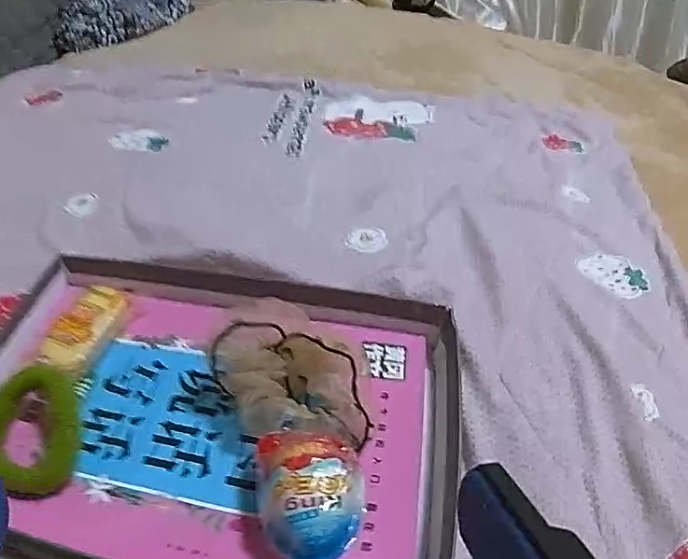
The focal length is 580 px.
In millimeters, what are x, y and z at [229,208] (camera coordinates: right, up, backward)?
(-105, 66, -520)

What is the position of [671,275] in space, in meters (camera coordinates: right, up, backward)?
(0.331, 0.008, -0.508)

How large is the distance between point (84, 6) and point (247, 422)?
3.824ft

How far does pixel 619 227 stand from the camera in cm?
57.3

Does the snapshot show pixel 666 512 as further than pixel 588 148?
No

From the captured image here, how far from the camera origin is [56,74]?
0.823 meters

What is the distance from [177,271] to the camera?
1.362 feet

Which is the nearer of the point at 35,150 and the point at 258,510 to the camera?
the point at 258,510

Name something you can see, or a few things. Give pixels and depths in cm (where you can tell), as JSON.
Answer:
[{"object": "beige scrunchie", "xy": [287, 371], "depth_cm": 33.2}, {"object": "foil egg", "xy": [306, 502], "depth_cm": 25.6}, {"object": "shallow pink-lined box", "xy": [437, 469], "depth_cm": 32.3}, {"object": "yellow snack pack", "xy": [84, 331], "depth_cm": 35.6}, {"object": "green hair ring", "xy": [33, 427]}]

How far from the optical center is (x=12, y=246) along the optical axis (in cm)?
45.8

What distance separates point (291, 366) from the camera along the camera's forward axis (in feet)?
1.097

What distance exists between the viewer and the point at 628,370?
1.327ft

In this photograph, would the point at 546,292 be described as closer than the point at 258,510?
No

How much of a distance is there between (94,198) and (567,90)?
88.3 cm

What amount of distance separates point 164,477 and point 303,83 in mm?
650

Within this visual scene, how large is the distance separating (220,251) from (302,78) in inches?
18.65

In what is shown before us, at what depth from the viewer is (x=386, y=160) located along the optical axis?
0.630m

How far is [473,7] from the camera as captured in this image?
2.101 m
